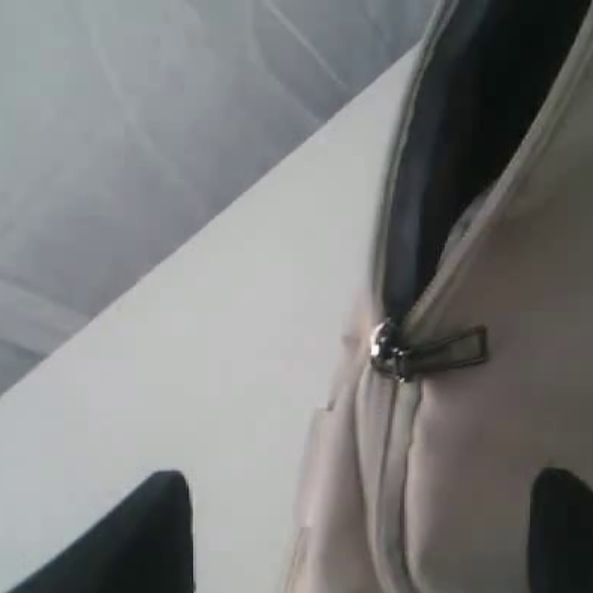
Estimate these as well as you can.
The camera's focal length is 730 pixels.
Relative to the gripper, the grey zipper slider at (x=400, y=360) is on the right.
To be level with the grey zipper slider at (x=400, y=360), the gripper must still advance 3.4 in.
